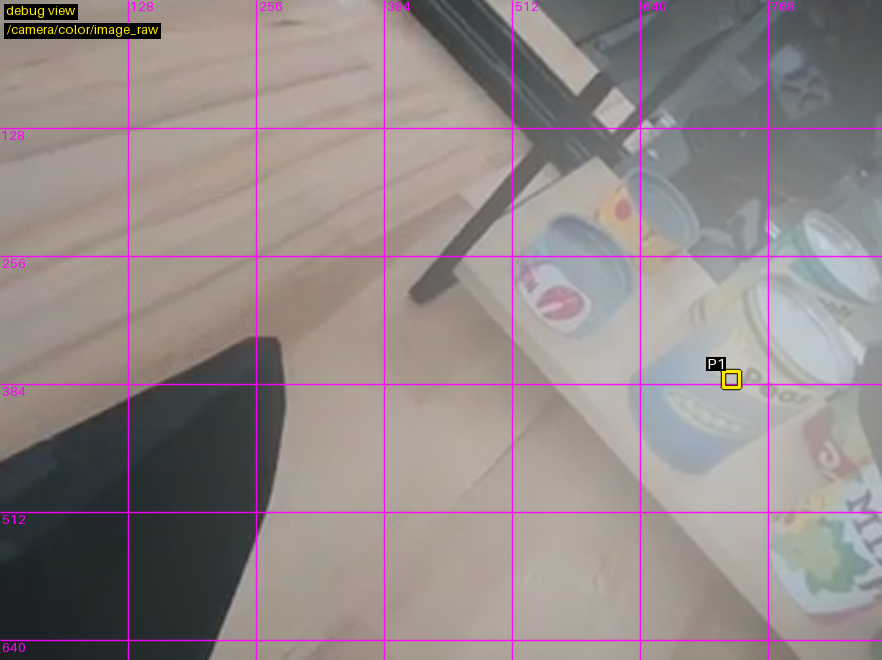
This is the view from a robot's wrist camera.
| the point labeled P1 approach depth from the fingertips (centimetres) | 27.3 |
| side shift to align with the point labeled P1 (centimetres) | right: 9.8 |
